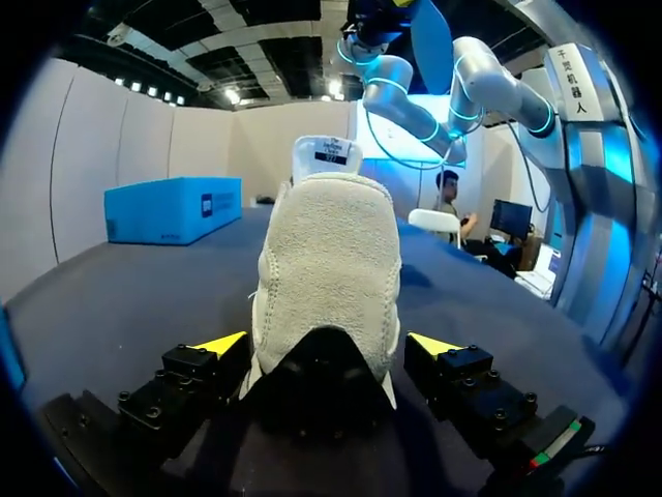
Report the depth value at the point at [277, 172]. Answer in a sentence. The point at [277, 172] appears at a camera distance of 237.6 cm.
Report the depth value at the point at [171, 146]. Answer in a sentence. The point at [171, 146] appears at a camera distance of 176.9 cm.
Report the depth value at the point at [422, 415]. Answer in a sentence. The point at [422, 415] appears at a camera distance of 9.9 cm.
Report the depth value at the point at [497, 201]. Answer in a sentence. The point at [497, 201] appears at a camera distance of 198.6 cm.
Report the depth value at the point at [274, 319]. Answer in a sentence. The point at [274, 319] appears at a camera distance of 8.1 cm.
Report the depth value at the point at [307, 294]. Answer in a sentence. The point at [307, 294] appears at a camera distance of 8.1 cm.
